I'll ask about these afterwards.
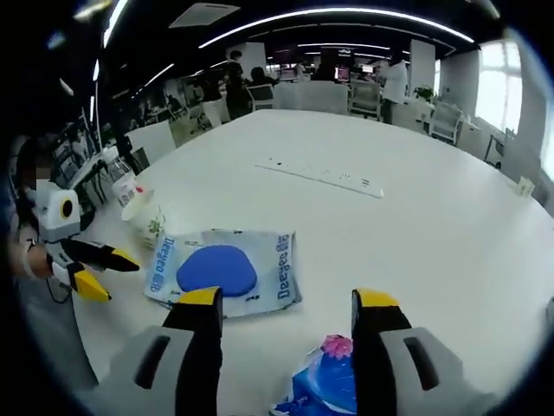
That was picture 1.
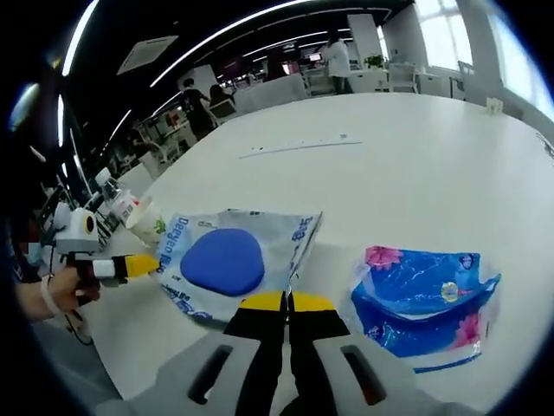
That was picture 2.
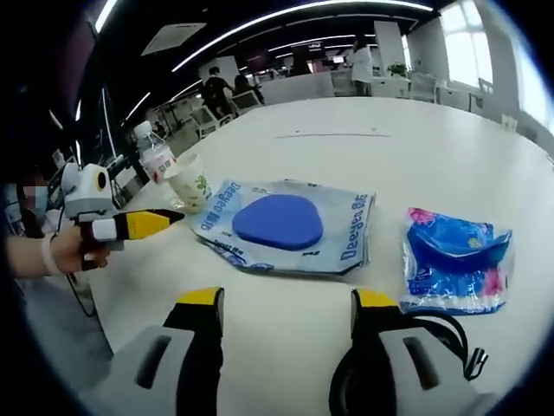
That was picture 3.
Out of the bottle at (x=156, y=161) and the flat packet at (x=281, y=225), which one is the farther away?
The bottle
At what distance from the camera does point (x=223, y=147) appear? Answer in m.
0.524 m
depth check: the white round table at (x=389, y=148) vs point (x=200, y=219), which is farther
The white round table at (x=389, y=148)
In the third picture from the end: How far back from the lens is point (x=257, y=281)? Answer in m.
0.202 m
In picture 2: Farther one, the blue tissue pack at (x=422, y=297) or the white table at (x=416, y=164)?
The white table
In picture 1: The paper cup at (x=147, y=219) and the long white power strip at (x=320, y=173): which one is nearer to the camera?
The paper cup
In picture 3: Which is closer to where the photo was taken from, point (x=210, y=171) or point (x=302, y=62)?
Point (x=210, y=171)
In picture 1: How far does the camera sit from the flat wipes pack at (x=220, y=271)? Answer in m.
0.209 m
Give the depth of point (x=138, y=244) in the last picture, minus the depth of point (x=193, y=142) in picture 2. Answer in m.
-3.296 m
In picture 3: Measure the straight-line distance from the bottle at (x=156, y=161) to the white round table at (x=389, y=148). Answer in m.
0.421 m
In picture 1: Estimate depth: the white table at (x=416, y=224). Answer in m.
0.248 m
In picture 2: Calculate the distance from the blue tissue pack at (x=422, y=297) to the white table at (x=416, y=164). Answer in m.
0.218 m
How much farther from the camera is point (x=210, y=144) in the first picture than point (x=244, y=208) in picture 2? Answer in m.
0.314 m
